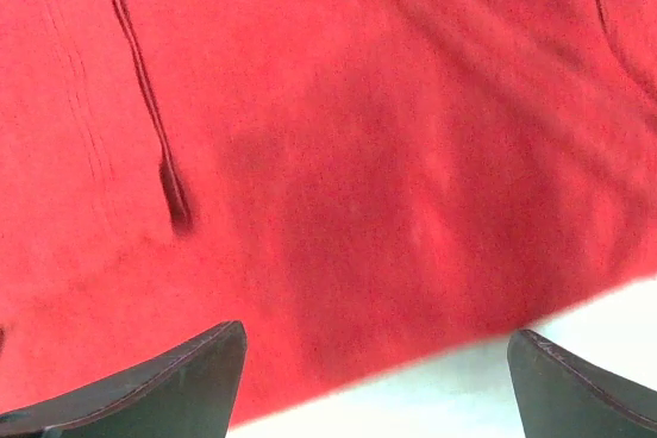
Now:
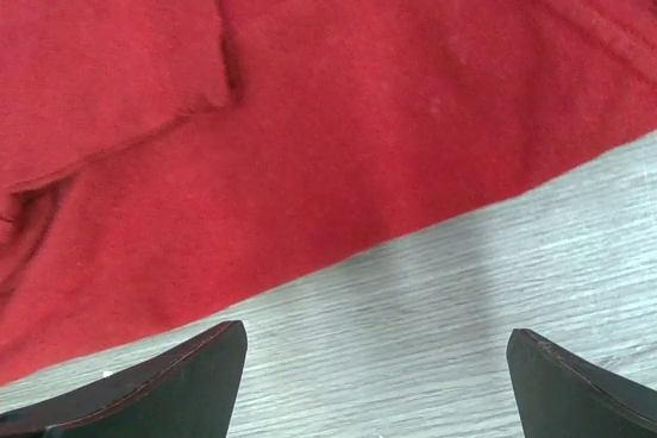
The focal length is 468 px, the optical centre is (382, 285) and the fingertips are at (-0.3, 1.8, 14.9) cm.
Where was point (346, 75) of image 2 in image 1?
[308, 200]
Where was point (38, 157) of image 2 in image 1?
out of view
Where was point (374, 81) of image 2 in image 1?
[341, 204]
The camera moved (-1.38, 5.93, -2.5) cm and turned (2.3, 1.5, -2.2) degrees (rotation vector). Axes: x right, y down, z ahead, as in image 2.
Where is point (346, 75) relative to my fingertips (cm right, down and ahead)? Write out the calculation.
Match in image 1: (308, 200)
Lens distortion: small
Without the rotation = (308, 200) rotated by (-2.3, -1.5, 2.2) degrees = (299, 216)
Shift in y = 216 - 75 = 141 px
Pixels from centre = 216 - 285 = -69 px
Depth = (focal length * move down - pixels from centre * move ahead) / shift = (468 * 5.93 - (-69) * (-2.5)) / 141 = (2775.24 - 172.5) / 141 = 2602.74 / 141 = 18.5 cm
Right of the camera = (x - centre x) * depth / focal length = (346 - 382) * 18.5 / 468 = -1.4 cm
Down from the camera = (y - centre y) * depth / focal length = (75 - 285) * 18.5 / 468 = -8.3 cm
From the fingertips = (right, down, depth) - fingertips = (-1.4, -8.3, 18.5) - (-0.3, 1.8, 14.9) = (-1.1, -10.1, 3.6) cm
Is that point where the fingertips would close? no
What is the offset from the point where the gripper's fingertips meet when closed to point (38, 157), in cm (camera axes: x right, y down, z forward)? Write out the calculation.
Match in image 1: out of view, so can't triangulate
Depth by eye ~ 17.9 cm
Right of the camera ~ -13.4 cm
Down from the camera ~ -4.9 cm
From the fingertips = (right, down, depth) - fingertips = (-13.4, -4.9, 17.9) - (-0.3, 1.8, 14.9) = (-13.1, -6.7, 3.0) cm
Is that point where the fingertips would close? no
